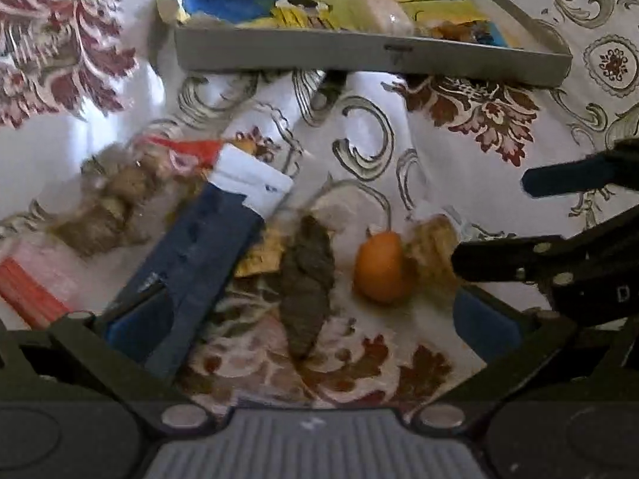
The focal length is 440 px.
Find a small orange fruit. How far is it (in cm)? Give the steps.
Location: (379, 266)
Edge pixels: (378, 233), (390, 306)
Apparent span = sqrt((390 - 378)**2 + (306 - 233)**2) = 74 px
True span ~ 3.8 cm
Depth = focal length * true span / apparent span = 440 * 3.8 / 74 = 22.6 cm
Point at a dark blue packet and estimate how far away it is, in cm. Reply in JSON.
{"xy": [192, 263], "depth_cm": 18.7}
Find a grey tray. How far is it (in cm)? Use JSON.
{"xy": [370, 56], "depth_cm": 32.0}
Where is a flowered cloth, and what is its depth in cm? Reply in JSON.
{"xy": [32, 56], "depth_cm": 24.6}
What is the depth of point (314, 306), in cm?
19.2
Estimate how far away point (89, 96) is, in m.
0.262
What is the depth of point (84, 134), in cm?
24.6
